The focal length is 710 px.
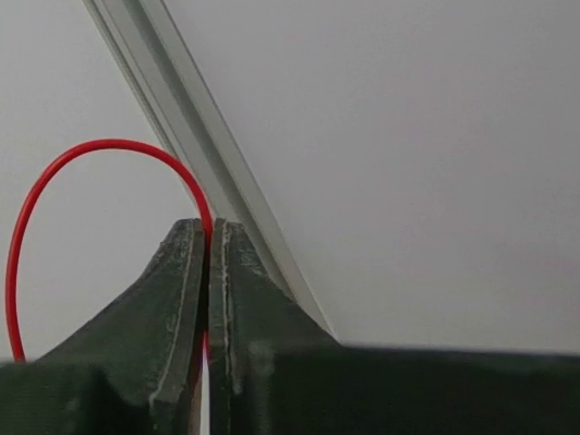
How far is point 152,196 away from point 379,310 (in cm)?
14.1

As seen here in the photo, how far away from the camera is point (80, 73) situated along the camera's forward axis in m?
0.364

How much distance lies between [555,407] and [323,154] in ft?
1.072

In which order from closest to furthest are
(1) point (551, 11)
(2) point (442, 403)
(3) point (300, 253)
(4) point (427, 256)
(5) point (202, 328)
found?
(2) point (442, 403), (5) point (202, 328), (1) point (551, 11), (4) point (427, 256), (3) point (300, 253)

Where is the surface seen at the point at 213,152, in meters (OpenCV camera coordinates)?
(-0.044, -0.037, 0.396)

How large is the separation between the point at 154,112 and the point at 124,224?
0.066 m

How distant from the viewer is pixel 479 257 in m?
0.354

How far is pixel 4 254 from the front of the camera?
0.361 meters

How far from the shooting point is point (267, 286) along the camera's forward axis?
0.107 metres

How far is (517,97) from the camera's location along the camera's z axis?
1.009 feet

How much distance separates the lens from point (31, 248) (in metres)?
0.368

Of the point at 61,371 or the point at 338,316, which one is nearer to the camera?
the point at 61,371

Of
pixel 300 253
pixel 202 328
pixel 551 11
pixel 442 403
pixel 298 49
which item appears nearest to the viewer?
pixel 442 403

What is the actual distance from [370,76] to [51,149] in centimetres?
17.0

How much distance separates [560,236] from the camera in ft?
1.097

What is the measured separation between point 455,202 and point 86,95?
0.197m

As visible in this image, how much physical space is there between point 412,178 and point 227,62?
0.355 ft

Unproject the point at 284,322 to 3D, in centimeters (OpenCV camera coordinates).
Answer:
(-0.1, 1.3, 9.3)

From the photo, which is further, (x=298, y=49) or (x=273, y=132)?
(x=273, y=132)

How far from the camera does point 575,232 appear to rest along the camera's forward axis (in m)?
0.332

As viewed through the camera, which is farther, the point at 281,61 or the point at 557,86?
the point at 281,61

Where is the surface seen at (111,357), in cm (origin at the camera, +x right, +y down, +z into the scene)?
(-2.0, 1.6, 7.9)

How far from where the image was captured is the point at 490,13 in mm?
292
